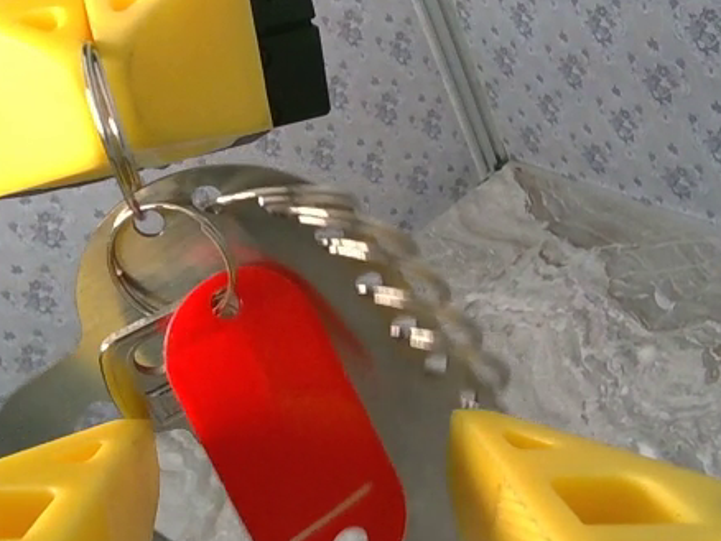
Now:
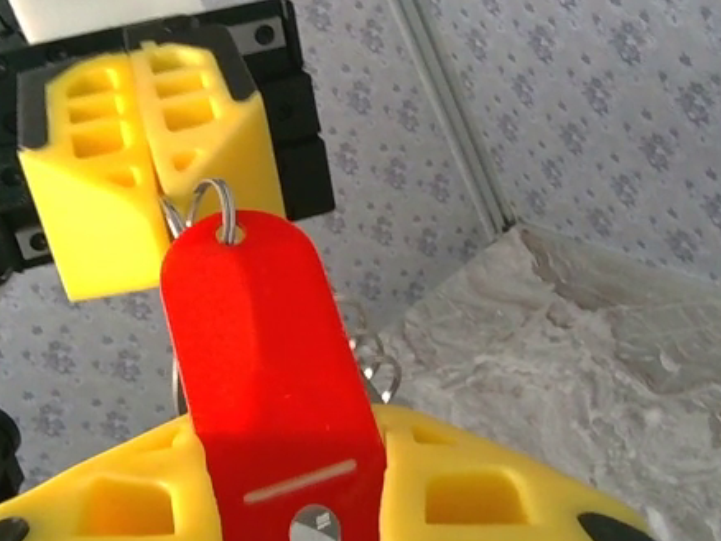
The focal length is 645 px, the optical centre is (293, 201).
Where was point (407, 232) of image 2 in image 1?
[398, 170]
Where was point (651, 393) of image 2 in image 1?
[644, 331]
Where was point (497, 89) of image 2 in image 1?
[495, 19]
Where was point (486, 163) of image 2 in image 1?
[480, 99]
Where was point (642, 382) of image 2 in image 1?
[636, 319]
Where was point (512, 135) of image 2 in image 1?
[509, 69]
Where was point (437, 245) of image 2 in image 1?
[427, 183]
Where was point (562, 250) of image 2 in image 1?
[555, 188]
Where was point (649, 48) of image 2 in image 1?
out of view
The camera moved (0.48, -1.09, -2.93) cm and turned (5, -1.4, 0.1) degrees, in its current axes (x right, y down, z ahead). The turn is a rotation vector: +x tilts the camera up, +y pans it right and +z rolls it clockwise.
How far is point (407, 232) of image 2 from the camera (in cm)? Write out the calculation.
In image 1: (398, 170)
Lens distortion: small
Without the rotation = (398, 170) rotated by (-5, 1.4, -0.1) degrees = (414, 226)
Parallax in x = 414 - 407 = 7 px, too small to triangulate
Depth ≈ 98.4 cm
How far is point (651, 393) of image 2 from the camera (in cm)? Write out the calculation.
In image 1: (644, 331)
Lens distortion: small
Without the rotation = (644, 331) rotated by (-5, 1.4, -0.1) degrees = (673, 392)
Parallax in x = 673 - 651 = 22 px
Pixels from centre = 673 - 293 = 380 px
Depth = (focal length · move right - pixels from centre · move ahead) / parallax = (645 · 0.48 - 380 · (-2.93)) / 22 = (309.6 - (-1113.4)) / 22 = 1423 / 22 = 64.7 cm
